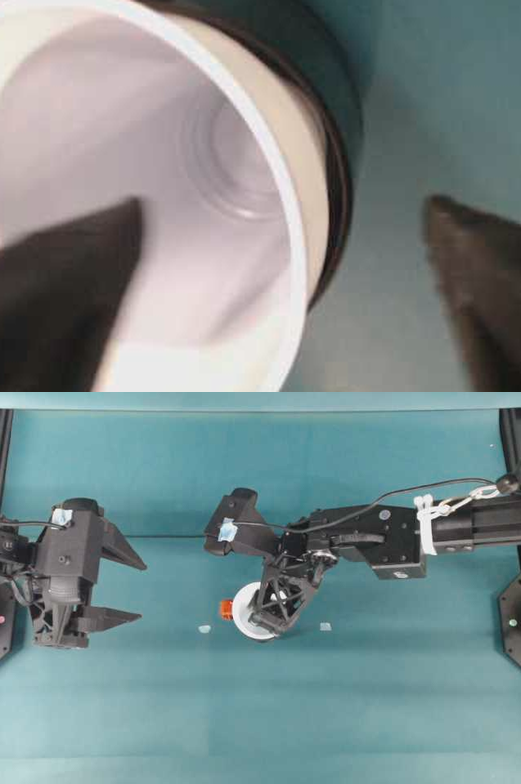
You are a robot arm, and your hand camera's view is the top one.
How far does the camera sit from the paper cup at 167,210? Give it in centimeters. 21 centimeters.
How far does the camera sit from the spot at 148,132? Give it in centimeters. 21 centimeters.
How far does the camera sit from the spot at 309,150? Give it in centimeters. 15 centimeters.
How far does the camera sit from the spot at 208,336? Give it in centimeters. 19 centimeters.
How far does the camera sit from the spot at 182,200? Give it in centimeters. 22 centimeters.
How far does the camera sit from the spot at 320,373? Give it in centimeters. 25 centimeters.
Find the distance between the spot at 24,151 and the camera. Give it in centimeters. 18 centimeters.
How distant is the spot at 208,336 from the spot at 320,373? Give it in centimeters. 7 centimeters.
